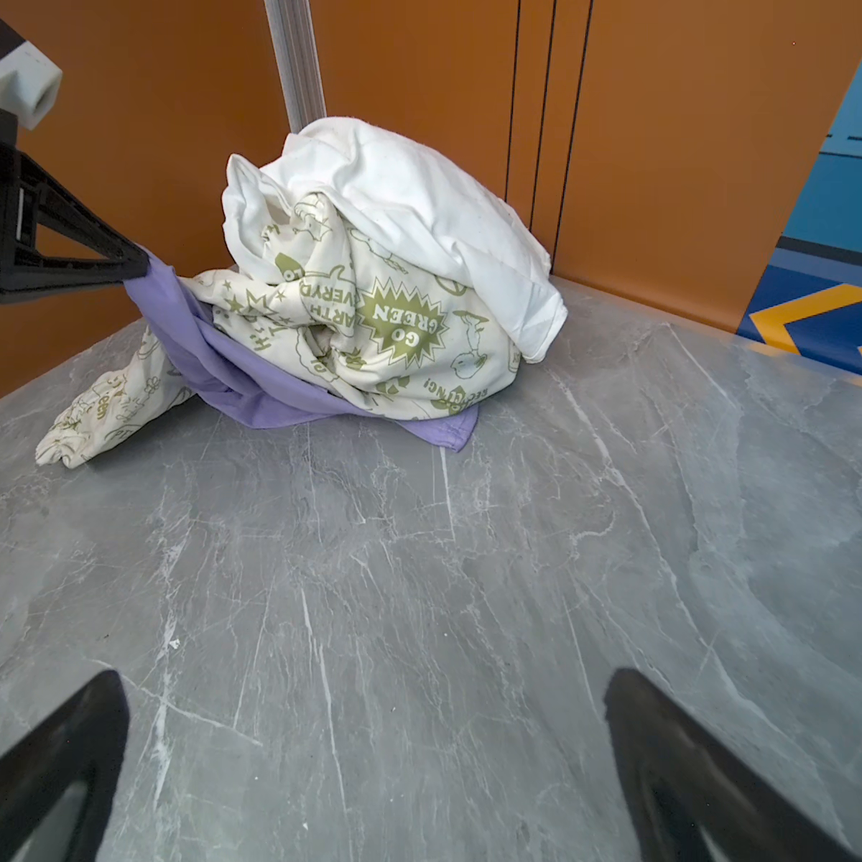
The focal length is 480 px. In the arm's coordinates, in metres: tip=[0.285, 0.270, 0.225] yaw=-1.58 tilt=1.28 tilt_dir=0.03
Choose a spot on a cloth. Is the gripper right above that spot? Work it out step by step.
Cloth: at (244, 381)
Going straight down, the gripper lands at: (419, 852)
Gap right in the picture ≈ -0.110 m
Gap up in the picture ≈ 0.263 m
Picture right, in the arm's axes = (cos(yaw), sin(yaw)) = (cos(-1.58), sin(-1.58)) = (-0.009, -1.000)
Picture up, in the arm's axes = (-sin(yaw), cos(yaw)) = (1.000, -0.009)
Move = gap right · picture right + gap up · picture up = -0.110 · (-0.009, -1.000) + 0.263 · (1.000, -0.009) = (0.264, 0.108) m
New position = tip + move = (0.285, 0.270) + (0.264, 0.108) = (0.549, 0.378) m
Length of the move = √(0.264² + 0.108²) = 0.285 m
Lined up (within 0.02 m)? 0.285 ≥ 0.02, so no
